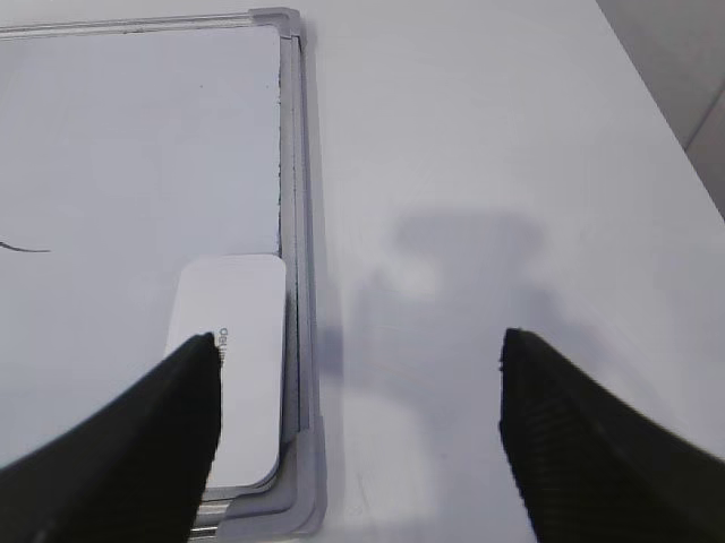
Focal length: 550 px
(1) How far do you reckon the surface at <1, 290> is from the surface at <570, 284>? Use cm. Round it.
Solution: 37 cm
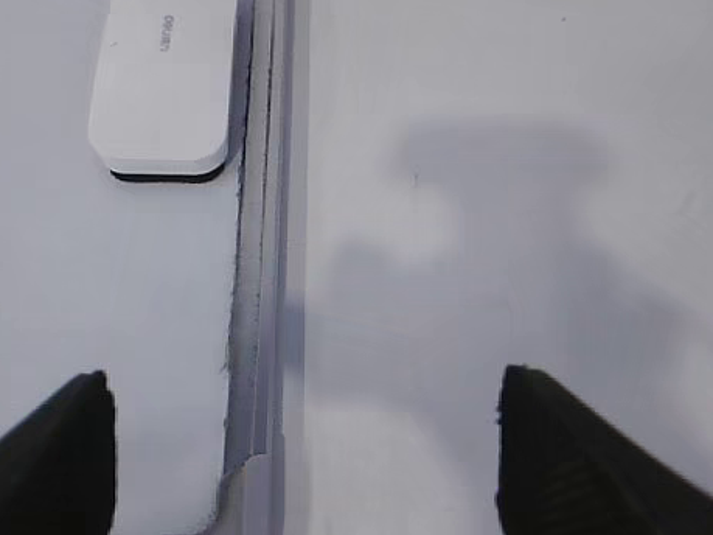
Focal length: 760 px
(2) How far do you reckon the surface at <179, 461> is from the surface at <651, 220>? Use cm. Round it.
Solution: 24 cm
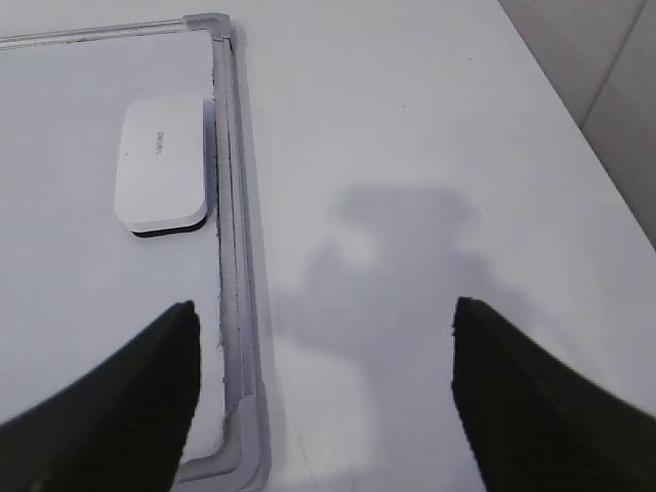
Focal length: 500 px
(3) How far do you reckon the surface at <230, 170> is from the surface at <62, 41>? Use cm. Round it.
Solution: 28 cm
